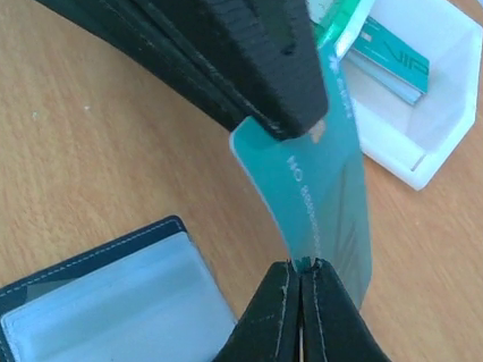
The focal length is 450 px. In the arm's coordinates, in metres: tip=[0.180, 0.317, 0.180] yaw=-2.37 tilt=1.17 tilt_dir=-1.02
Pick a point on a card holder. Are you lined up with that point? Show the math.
Card holder: pixel (125, 320)
Spot straight below the gripper: (300, 285)
Offset right in the picture ~ -0.016 m
Offset up in the picture ~ 0.027 m (measured in the arm's xy plane; from this camera angle, the point appears below the landing spot)
Picture right, in the arm's axes = (cos(yaw), sin(yaw)) = (cos(-2.37), sin(-2.37)) = (-0.717, -0.697)
Picture up, in the arm's axes = (-sin(yaw), cos(yaw)) = (0.697, -0.717)
Move = offset right * picture right + offset up * picture up = -0.016 * (-0.717, -0.697) + 0.027 * (0.697, -0.717) = (0.030, -0.008) m
Target = tip + move = (0.180, 0.317) + (0.030, -0.008) = (0.210, 0.309) m
Length of the move = sqrt(0.030**2 + (-0.008)**2) = 0.031 m
Lined up (within 0.02 m)? 0.031 >= 0.02, so no
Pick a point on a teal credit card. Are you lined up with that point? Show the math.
Teal credit card: pixel (308, 181)
Spot straight below the gripper: (300, 285)
Offset right in the picture ~ -0.006 m
Offset up in the picture ~ 0.015 m
Picture right, in the arm's axes = (cos(yaw), sin(yaw)) = (cos(-2.37), sin(-2.37)) = (-0.717, -0.697)
Picture up, in the arm's axes = (-sin(yaw), cos(yaw)) = (0.697, -0.717)
Move = offset right * picture right + offset up * picture up = -0.006 * (-0.717, -0.697) + 0.015 * (0.697, -0.717) = (0.015, -0.007) m
Target = tip + move = (0.180, 0.317) + (0.015, -0.007) = (0.195, 0.310) m
Length of the move = sqrt(0.015**2 + (-0.007)**2) = 0.017 m
Lined up (within 0.02 m)? 0.017 < 0.02, so yes
